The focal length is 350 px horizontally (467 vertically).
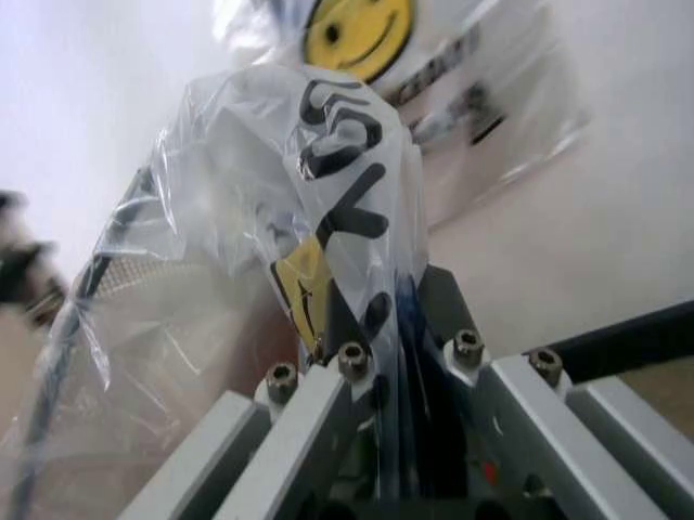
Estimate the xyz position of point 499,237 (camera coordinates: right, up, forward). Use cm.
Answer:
(17.8, 2.1, 40.1)

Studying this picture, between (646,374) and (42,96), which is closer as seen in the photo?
(646,374)

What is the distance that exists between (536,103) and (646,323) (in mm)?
226

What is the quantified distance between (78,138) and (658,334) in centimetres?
82.7

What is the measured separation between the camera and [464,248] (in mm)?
422

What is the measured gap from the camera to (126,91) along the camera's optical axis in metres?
0.502

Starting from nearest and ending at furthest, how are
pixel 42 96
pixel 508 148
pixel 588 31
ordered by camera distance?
pixel 588 31
pixel 508 148
pixel 42 96

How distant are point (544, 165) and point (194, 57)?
0.420 m

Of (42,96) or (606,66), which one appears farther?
(42,96)

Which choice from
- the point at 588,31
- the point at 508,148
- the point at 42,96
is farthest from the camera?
the point at 42,96

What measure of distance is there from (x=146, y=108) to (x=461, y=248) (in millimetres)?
456

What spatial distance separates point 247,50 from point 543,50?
1.008ft

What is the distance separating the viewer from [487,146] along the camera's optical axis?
36.0 cm

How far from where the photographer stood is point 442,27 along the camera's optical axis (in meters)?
0.331

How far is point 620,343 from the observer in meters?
0.398

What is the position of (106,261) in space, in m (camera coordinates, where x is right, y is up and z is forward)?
(-0.132, 0.000, 0.195)

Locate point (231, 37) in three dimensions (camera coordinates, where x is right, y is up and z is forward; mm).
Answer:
(-130, 196, 408)

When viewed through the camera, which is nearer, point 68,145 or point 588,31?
point 588,31

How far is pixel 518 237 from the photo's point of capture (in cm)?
39.4

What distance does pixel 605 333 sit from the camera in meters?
0.401

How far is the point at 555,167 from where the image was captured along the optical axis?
1.160 feet

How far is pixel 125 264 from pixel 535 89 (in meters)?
0.352

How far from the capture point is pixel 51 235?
710mm
